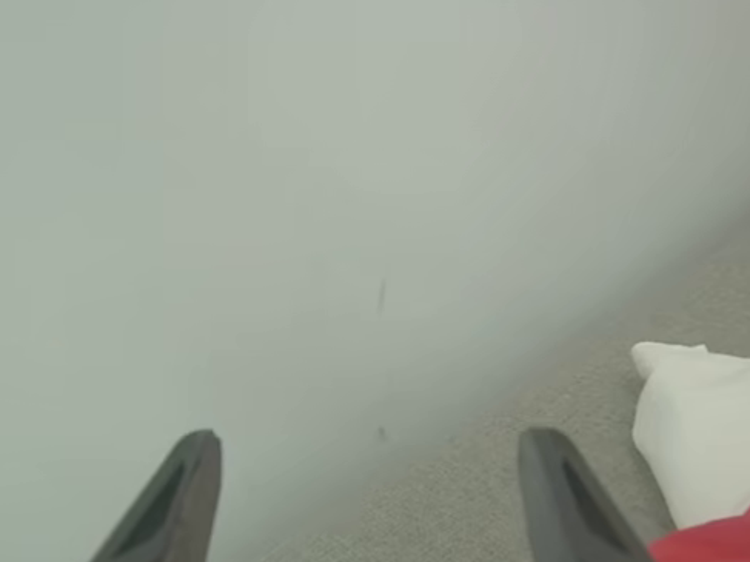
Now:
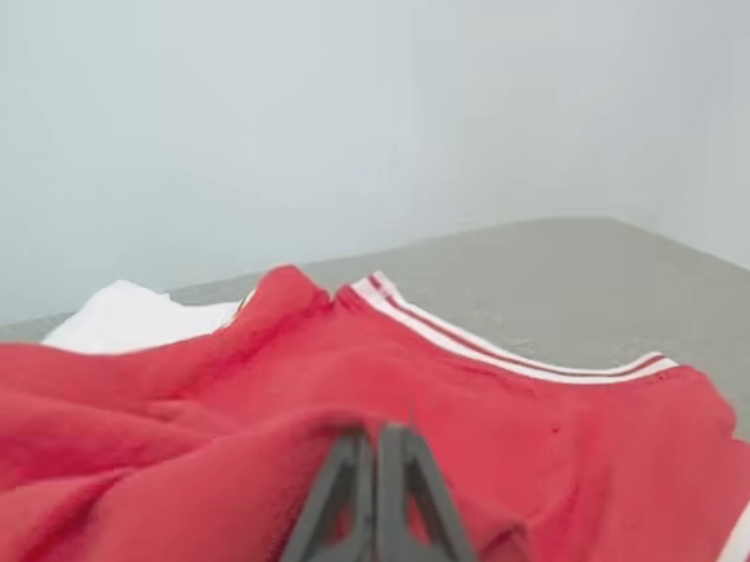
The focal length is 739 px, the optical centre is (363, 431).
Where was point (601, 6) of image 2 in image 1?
out of view
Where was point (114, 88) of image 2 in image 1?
[478, 135]
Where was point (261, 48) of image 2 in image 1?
[617, 25]
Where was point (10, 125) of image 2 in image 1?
[385, 219]
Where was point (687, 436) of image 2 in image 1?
out of view
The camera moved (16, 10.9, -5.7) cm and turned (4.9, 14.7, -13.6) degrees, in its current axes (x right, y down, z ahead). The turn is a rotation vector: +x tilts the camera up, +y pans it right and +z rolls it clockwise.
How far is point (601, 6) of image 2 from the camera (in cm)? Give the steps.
Same point in image 1: out of view, so can't triangulate
Depth by eye ≈ 71.3 cm
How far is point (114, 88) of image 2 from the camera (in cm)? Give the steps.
Same point in image 1: (478, 135)
Lens distortion: small
Without the rotation = (478, 135) rotated by (-4.9, -14.7, 13.6) degrees = (345, 222)
Shift in x = 345 − 114 = 231 px
Pixels from centre = 345 − 363 = -18 px
Depth = (focal length × move right − pixels from centre × move ahead) ÷ shift = (739 × 16 − (-18) × (-5.7)) ÷ 231 = (11824 − 102.6) ÷ 231 = 11721.4 ÷ 231 = 50.7 cm
